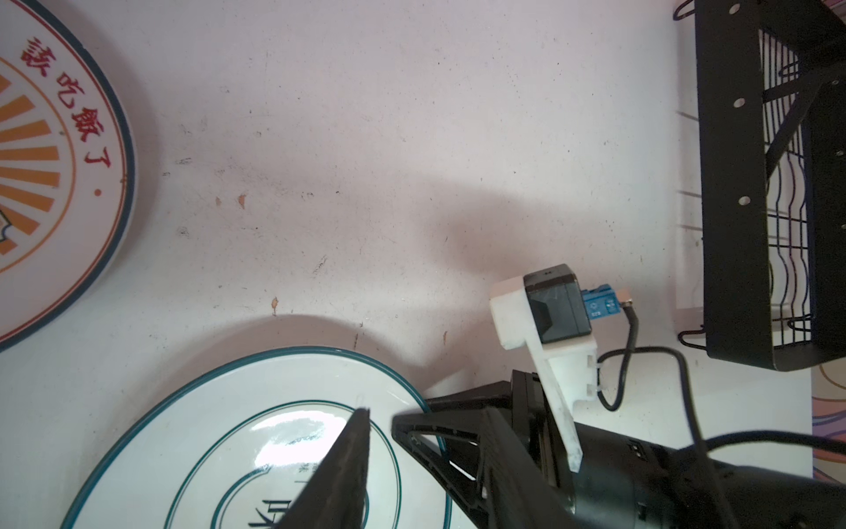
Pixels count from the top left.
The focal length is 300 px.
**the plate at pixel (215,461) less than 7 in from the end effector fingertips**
Yep

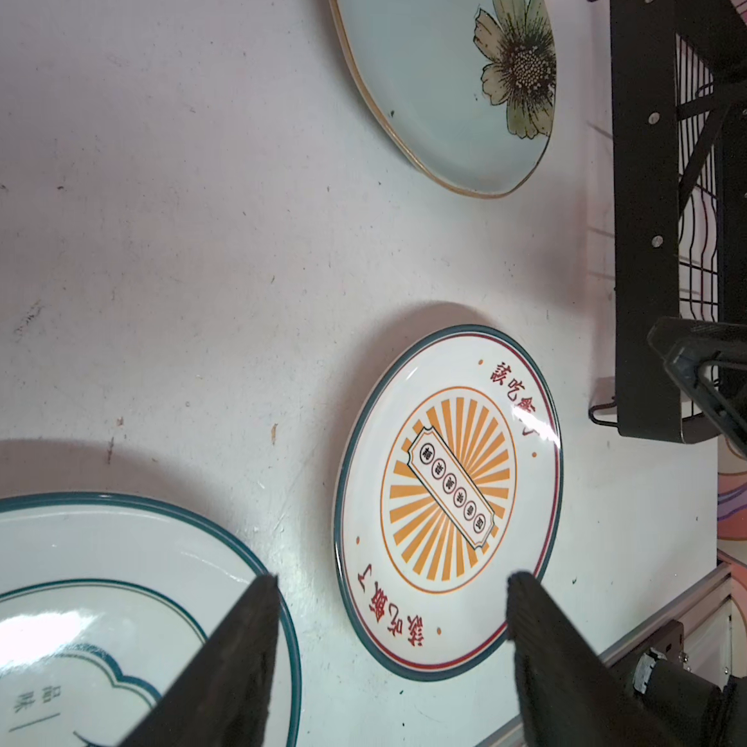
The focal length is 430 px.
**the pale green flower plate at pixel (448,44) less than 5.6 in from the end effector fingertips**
Nope

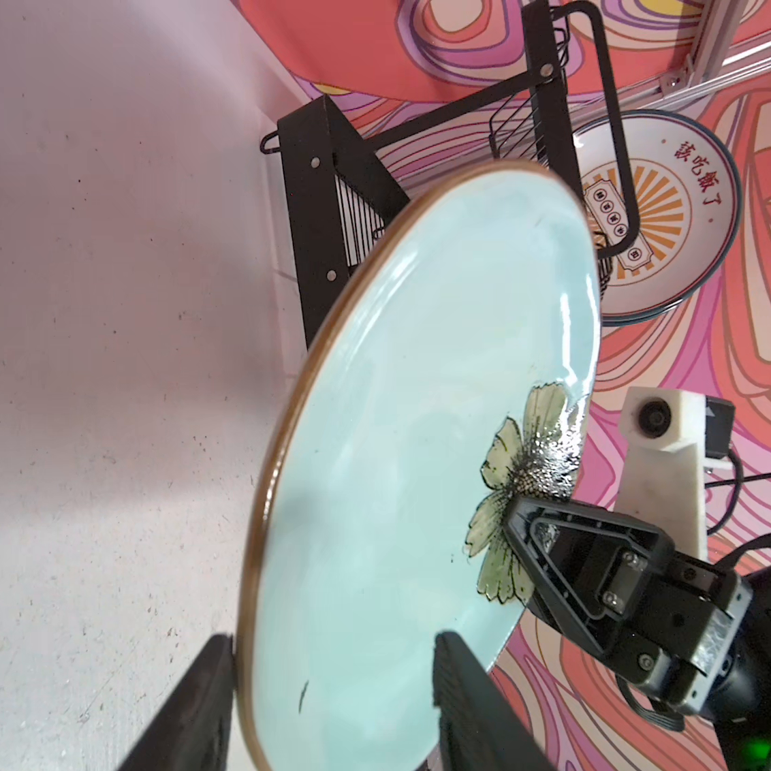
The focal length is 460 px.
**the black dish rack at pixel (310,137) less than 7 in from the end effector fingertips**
Nope

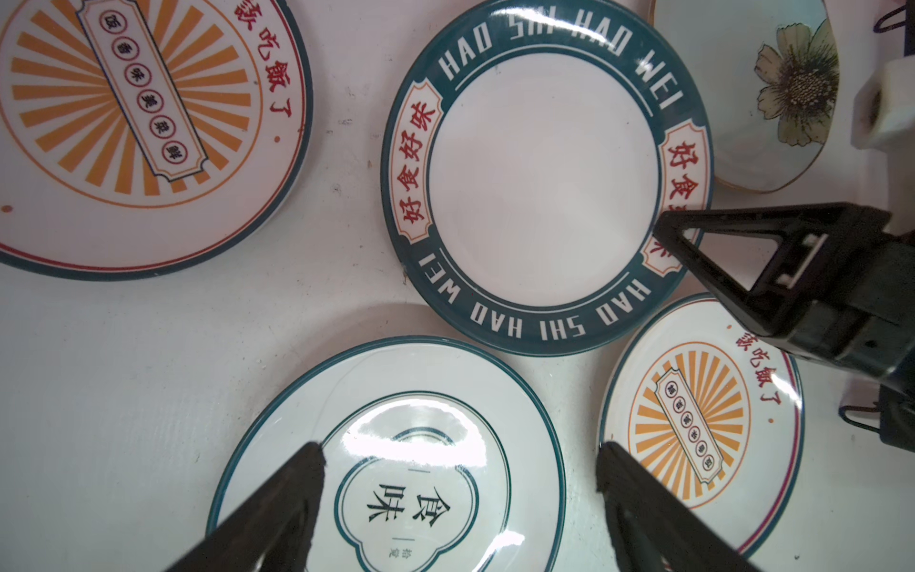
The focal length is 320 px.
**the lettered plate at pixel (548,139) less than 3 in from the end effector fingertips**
Nope

